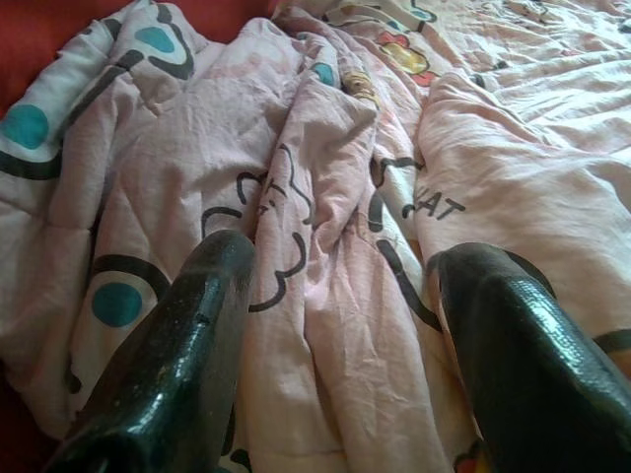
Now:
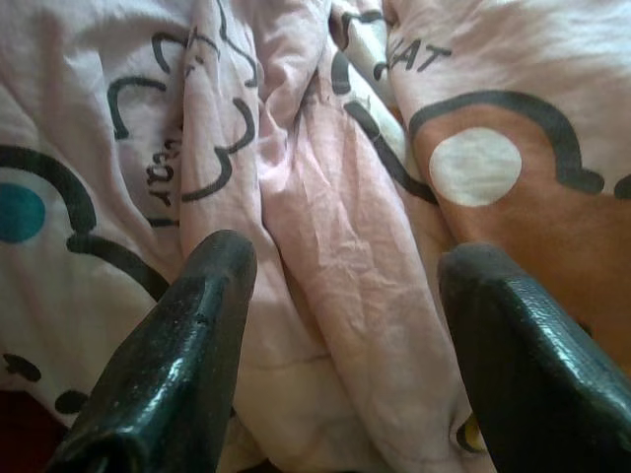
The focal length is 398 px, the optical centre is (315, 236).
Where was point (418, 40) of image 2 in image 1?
[439, 193]
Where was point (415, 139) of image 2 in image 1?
[431, 277]
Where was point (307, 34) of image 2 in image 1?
[352, 179]
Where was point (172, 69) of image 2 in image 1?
[247, 200]
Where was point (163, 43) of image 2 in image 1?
[243, 180]
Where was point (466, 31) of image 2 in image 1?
[477, 194]
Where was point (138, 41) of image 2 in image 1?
[227, 181]
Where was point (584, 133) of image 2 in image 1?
[562, 297]
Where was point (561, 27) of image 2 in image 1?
[549, 208]
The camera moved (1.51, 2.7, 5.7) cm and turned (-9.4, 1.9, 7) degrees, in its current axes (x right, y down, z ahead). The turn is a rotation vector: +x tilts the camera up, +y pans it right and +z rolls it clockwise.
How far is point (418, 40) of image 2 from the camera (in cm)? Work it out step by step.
Match in image 1: (439, 193)
Lens distortion: small
Corrected for the turn = (439, 193) rotated by (9.4, -1.9, -7) degrees = (418, 111)
Disparity in y = 111 - 40 = 71 px
Pixels from centre = 111 - 236 = -125 px
Depth = (focal length × move down - pixels from centre × move ahead) / disparity = (398 × 2.7 - (-125) × 5.7) / 71 = (1074.6 - (-712.5)) / 71 = 1787.1 / 71 = 25.2 cm
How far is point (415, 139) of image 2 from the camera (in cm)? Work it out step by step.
Match in image 1: (431, 277)
Lens distortion: small
Corrected for the turn = (431, 277) rotated by (9.4, -1.9, -7) degrees = (417, 198)
Disparity in y = 198 - 139 = 59 px
Pixels from centre = 198 - 236 = -38 px
Depth = (focal length × move down - pixels from centre × move ahead) / disparity = (398 × 2.7 - (-38) × 5.7) / 59 = (1074.6 - (-216.6)) / 59 = 1291.2 / 59 = 21.9 cm
